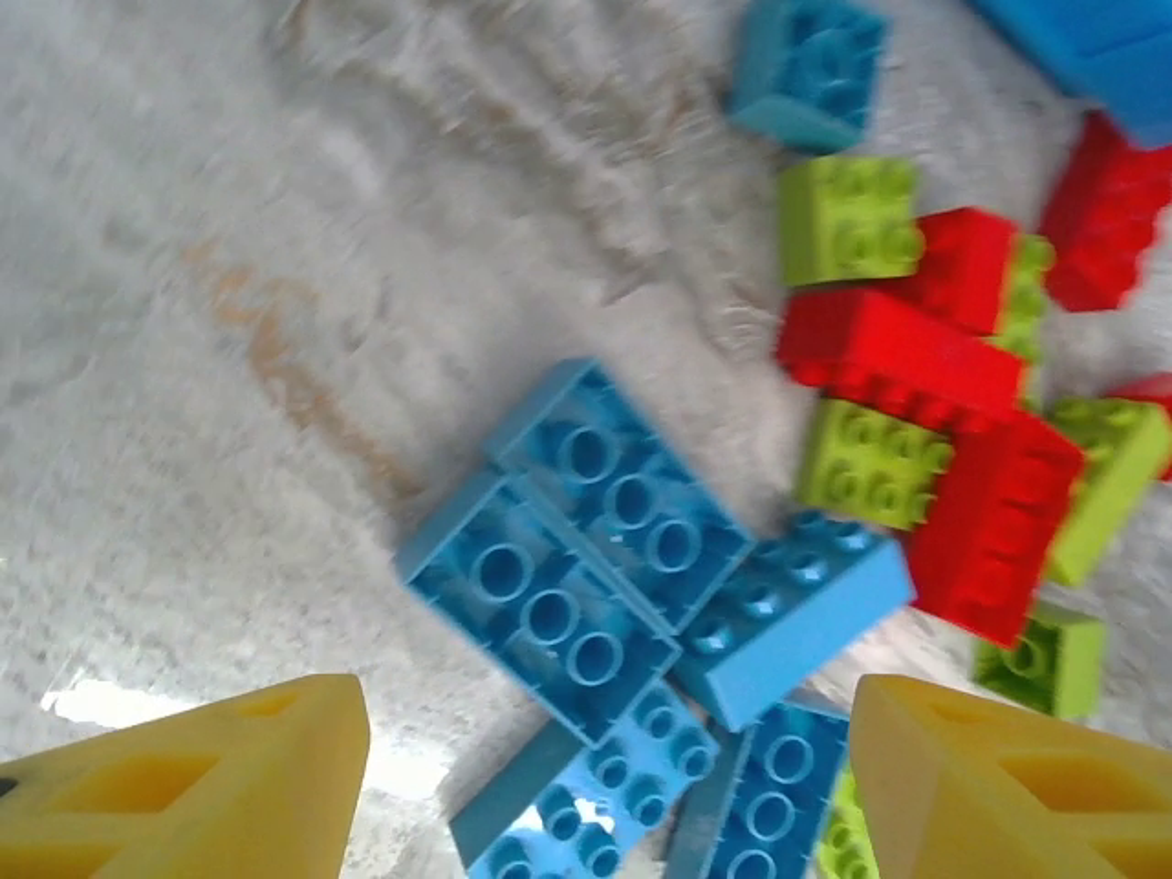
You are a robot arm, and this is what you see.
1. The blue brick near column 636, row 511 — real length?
Around 0.065 m long.
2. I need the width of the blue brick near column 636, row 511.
Somewhere near 0.032 m.
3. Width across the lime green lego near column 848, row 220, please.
I'd estimate 0.036 m.
